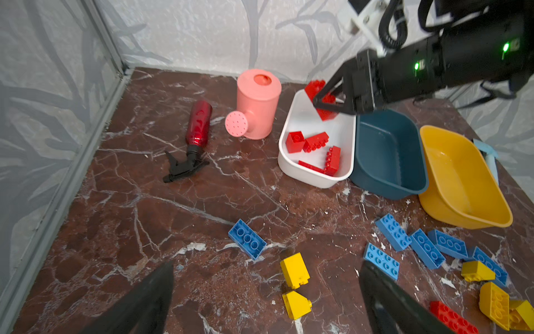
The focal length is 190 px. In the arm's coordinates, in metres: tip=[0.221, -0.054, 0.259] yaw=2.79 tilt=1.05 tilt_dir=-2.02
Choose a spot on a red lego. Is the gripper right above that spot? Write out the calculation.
Red lego: pixel (295, 140)
Going straight down, the gripper lands at: (238, 290)
Error right in the picture ≈ 0.110 m
Error up in the picture ≈ 0.275 m
Picture right, in the arm's axes = (cos(yaw), sin(yaw)) = (cos(2.79), sin(2.79)) = (-0.939, 0.344)
Picture up, in the arm's axes = (-sin(yaw), cos(yaw)) = (-0.344, -0.939)
Move = error right * picture right + error up * picture up = 0.110 * (-0.939, 0.344) + 0.275 * (-0.344, -0.939) = (-0.198, -0.220) m
Goal = tip + move = (0.221, -0.054) + (-0.198, -0.220) = (0.023, -0.274) m
Distance to move = sqrt((-0.198)^2 + (-0.220)^2) = 0.296 m
Lined up (within 0.02 m)? 0.296 >= 0.02, so no
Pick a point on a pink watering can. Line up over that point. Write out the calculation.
Pink watering can: pixel (254, 91)
Going straight down, the gripper lands at: (238, 290)
Error right in the picture ≈ 0.004 m
Error up in the picture ≈ 0.317 m
Picture right, in the arm's axes = (cos(yaw), sin(yaw)) = (cos(2.79), sin(2.79)) = (-0.939, 0.344)
Picture up, in the arm's axes = (-sin(yaw), cos(yaw)) = (-0.344, -0.939)
Move = error right * picture right + error up * picture up = 0.004 * (-0.939, 0.344) + 0.317 * (-0.344, -0.939) = (-0.113, -0.296) m
Goal = tip + move = (0.221, -0.054) + (-0.113, -0.296) = (0.108, -0.350) m
Distance to move = sqrt((-0.113)^2 + (-0.296)^2) = 0.317 m
Already lined up (within 0.02 m)? 0.317 >= 0.02, so no
